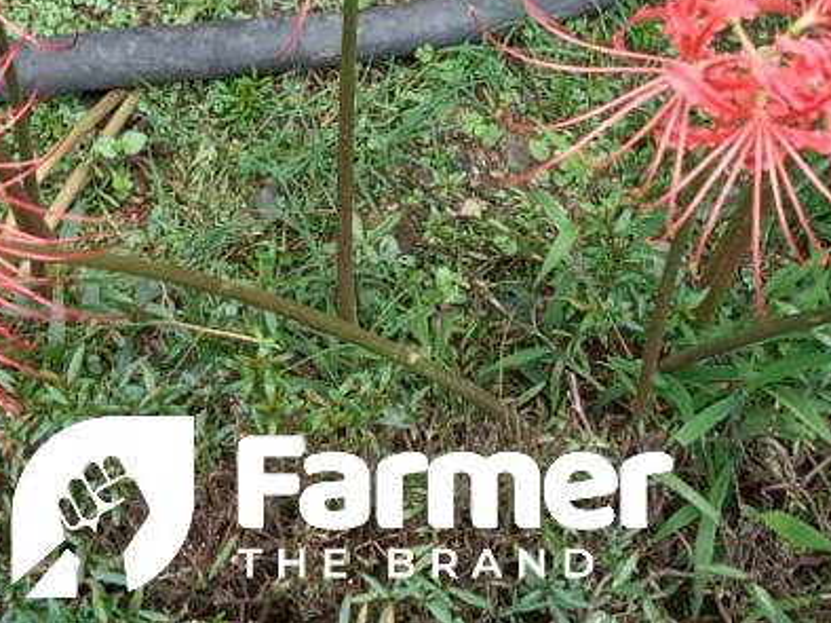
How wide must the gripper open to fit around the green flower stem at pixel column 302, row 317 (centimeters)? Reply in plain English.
Maybe 0.7cm.
